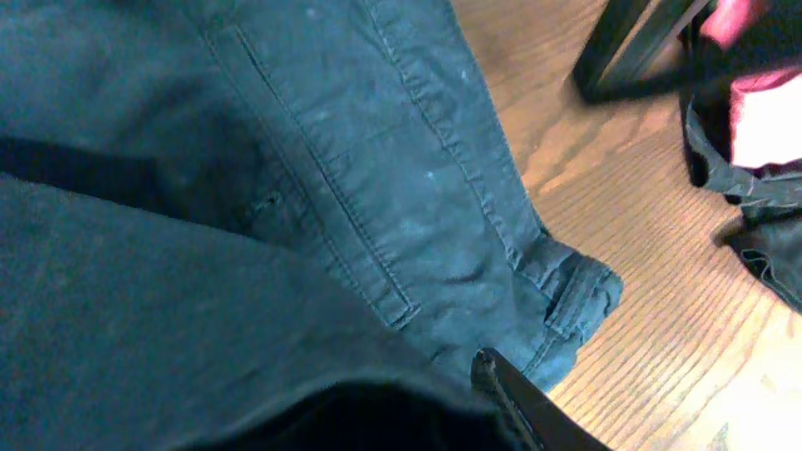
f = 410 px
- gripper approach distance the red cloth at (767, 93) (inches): 8.2
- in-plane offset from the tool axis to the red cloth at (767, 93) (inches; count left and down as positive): [-9.5, -1.3]
